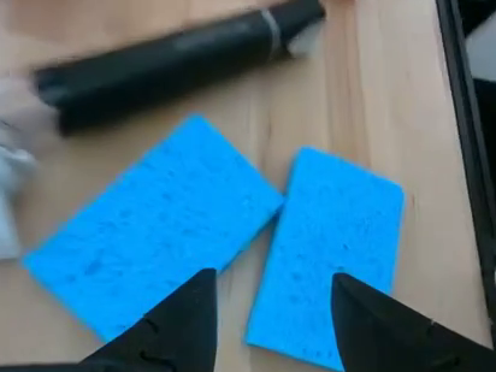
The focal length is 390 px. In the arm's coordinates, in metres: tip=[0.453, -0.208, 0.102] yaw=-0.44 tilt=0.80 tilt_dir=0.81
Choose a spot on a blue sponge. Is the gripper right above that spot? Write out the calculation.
Blue sponge: pixel (335, 236)
Going straight down, the gripper lands at: (212, 326)
Error right in the image ≈ 0.056 m
Error up in the image ≈ 0.044 m
Image right, in the arm's axes = (cos(yaw), sin(yaw)) = (cos(-0.44), sin(-0.44)) = (0.905, -0.426)
Image up, in the arm's axes = (-sin(yaw), cos(yaw)) = (0.426, 0.905)
Move = error right · image right + error up · image up = 0.056 · (0.905, -0.426) + 0.044 · (0.426, 0.905) = (0.069, 0.016) m
New position = tip + move = (0.453, -0.208) + (0.069, 0.016) = (0.522, -0.192) m
Distance to move = √(0.069² + 0.016²) = 0.071 m
Lined up (within 0.02 m)? 0.071 ≥ 0.02, so no
